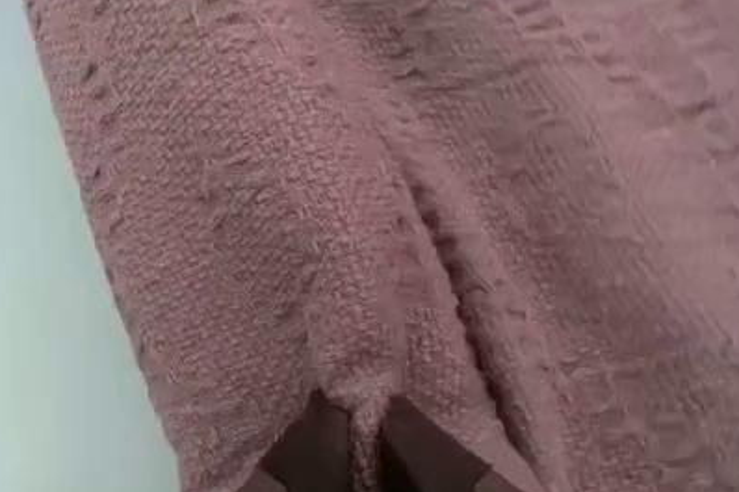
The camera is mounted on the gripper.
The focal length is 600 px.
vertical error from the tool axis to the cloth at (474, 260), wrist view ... up: 2.4 cm
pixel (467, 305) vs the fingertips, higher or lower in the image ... higher
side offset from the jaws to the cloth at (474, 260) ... right: 2.7 cm
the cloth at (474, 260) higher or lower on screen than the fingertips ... higher
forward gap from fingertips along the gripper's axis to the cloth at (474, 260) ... 2.1 cm
